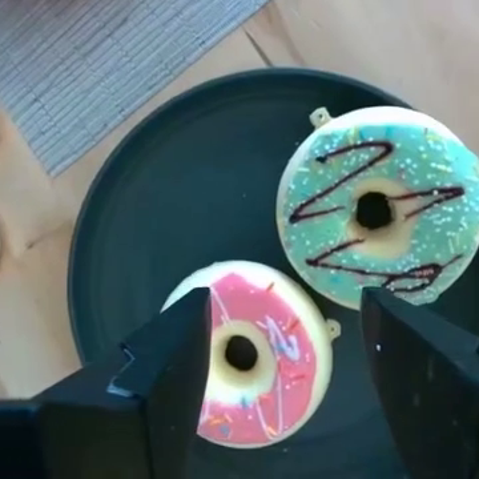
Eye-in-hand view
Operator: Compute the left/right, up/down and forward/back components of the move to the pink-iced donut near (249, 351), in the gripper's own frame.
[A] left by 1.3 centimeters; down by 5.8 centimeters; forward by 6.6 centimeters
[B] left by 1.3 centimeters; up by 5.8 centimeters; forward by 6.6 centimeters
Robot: [A]
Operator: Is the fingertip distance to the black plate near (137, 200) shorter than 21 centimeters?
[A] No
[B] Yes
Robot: [B]
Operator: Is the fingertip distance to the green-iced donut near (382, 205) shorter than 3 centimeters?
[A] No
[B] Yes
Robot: [A]
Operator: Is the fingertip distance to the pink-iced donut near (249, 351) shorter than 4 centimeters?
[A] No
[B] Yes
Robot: [A]
